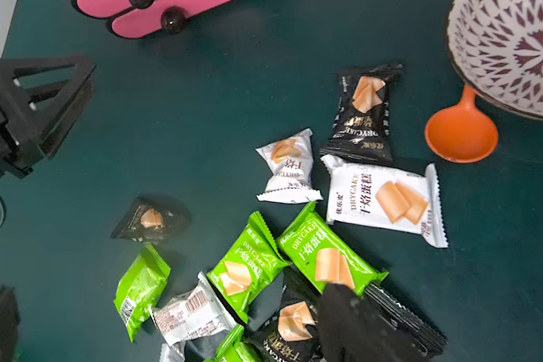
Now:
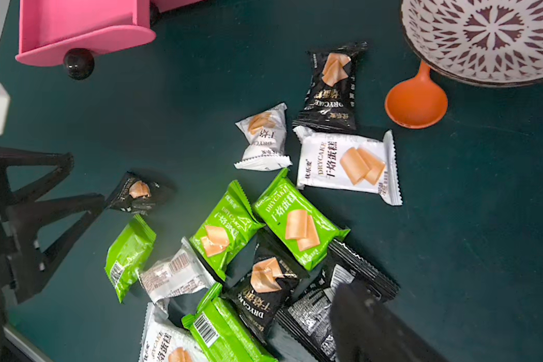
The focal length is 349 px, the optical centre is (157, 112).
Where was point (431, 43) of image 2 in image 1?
[478, 68]
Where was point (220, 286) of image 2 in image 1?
[242, 328]
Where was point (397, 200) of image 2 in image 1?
[442, 242]
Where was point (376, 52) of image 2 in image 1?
[411, 76]
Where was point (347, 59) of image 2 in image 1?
[381, 83]
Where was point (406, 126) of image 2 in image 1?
[450, 160]
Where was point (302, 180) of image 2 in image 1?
[333, 215]
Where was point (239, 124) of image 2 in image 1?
[260, 151]
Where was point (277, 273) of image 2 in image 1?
[308, 320]
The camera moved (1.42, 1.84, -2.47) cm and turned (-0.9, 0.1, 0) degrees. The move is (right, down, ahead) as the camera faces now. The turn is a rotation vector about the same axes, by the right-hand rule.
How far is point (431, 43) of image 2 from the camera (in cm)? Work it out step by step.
Match in image 1: (478, 68)
Lens distortion: small
Without the rotation = (478, 68) rotated by (0.9, -0.1, 0) degrees = (478, 62)
Disparity in x = 478 - 431 = 47 px
Pixels from centre = 478 - 157 = 321 px
Depth = (focal length * move right - pixels from centre * move ahead) / disparity = (349 * 1.42 - 321 * (-2.47)) / 47 = (495.58 - (-792.87)) / 47 = 1288.45 / 47 = 27.4 cm
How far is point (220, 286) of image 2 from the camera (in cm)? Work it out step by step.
Match in image 1: (242, 328)
Lens distortion: small, but non-square pixels can throw off triangulation
Depth ~ 34.5 cm
